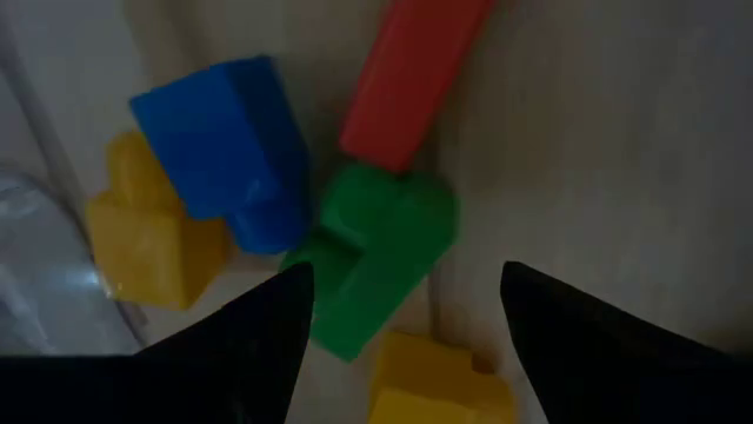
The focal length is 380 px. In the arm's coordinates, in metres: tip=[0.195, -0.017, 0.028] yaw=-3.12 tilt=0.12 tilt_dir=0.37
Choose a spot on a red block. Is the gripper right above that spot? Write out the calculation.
Red block: at (430, 28)
Going straight down, the gripper lands at: (416, 257)
Gap right in the image ~ 0.001 m
Gap up in the image ~ 0.067 m
Image right, in the arm's axes = (cos(yaw), sin(yaw)) = (cos(-3.12), sin(-3.12)) = (-1.000, -0.022)
Image up, in the arm's axes = (-sin(yaw), cos(yaw)) = (0.022, -1.000)
Move = gap right * image right + gap up * image up = 0.001 * (-1.000, -0.022) + 0.067 * (0.022, -1.000) = (0.000, -0.067) m
Target = tip + move = (0.195, -0.017) + (0.000, -0.067) = (0.195, -0.084) m
Length of the move = sqrt(0.000**2 + (-0.067)**2) = 0.067 m
Lined up (within 0.02 m)? 0.067 >= 0.02, so no
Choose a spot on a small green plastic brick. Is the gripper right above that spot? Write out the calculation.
Small green plastic brick: at (382, 239)
Going straight down, the gripper lands at: (416, 257)
Gap right in the image ~ -0.011 m
Gap up in the image ~ 0.006 m
Image right, in the arm's axes = (cos(yaw), sin(yaw)) = (cos(-3.12), sin(-3.12)) = (-1.000, -0.022)
Image up, in the arm's axes = (-sin(yaw), cos(yaw)) = (0.022, -1.000)
Move = gap right * image right + gap up * image up = -0.011 * (-1.000, -0.022) + 0.006 * (0.022, -1.000) = (0.011, -0.006) m
Target = tip + move = (0.195, -0.017) + (0.011, -0.006) = (0.206, -0.023) m
Length of the move = sqrt(0.011**2 + (-0.006)**2) = 0.013 m
Lined up (within 0.02 m)? 0.013 < 0.02, so yes
